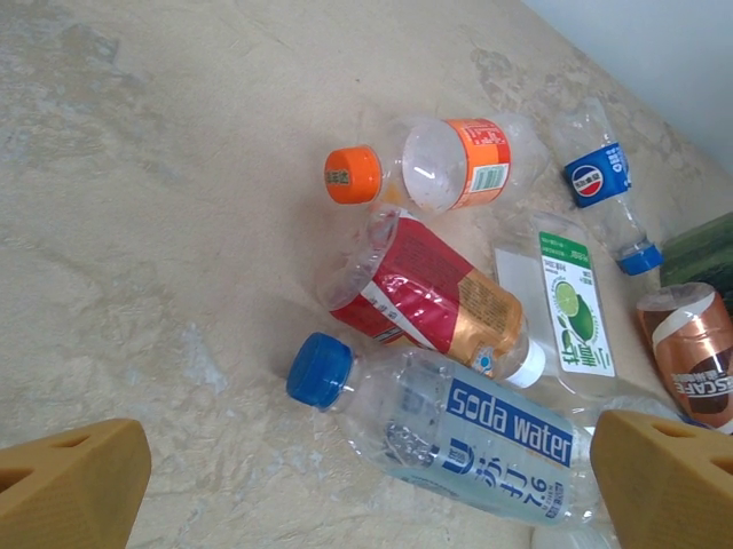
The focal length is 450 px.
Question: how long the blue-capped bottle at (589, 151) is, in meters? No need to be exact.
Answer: 0.15 m

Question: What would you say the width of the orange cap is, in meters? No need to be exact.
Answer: 0.03 m

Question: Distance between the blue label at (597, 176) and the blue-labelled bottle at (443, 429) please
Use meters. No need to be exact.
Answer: 0.28 m

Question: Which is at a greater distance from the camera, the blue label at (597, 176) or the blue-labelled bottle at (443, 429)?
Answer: the blue label

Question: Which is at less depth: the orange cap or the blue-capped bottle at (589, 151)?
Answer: the orange cap

